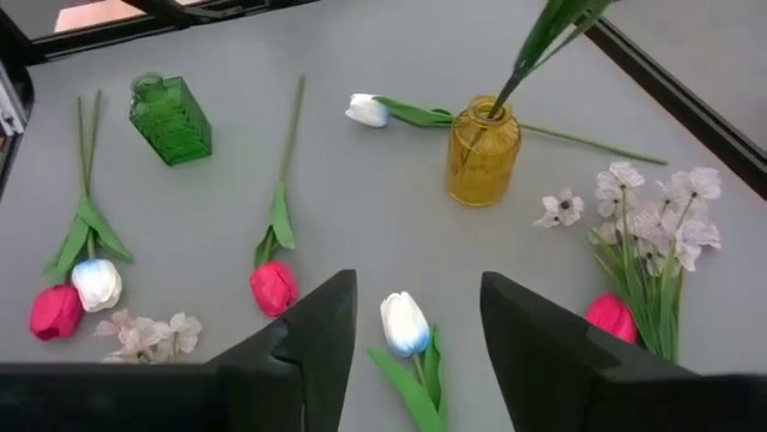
(1) The arm nudges the green vase directly toward the pink-red tulip at x=608, y=313. In which image direction does the green vase move, right or left? Return JSON.
Solution: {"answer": "right"}
(2) To list the green vase after the pink-red tulip at x=608, y=313 when naming things across the image from one edge to the other, which edge, right or left, do you begin at? Return JSON.
Solution: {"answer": "right"}
(3) With y measured upward from the image's bottom edge, which of the green vase or the white tulip at x=405, y=325 comes first when sorting by y descending? Return JSON.
Solution: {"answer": "the green vase"}
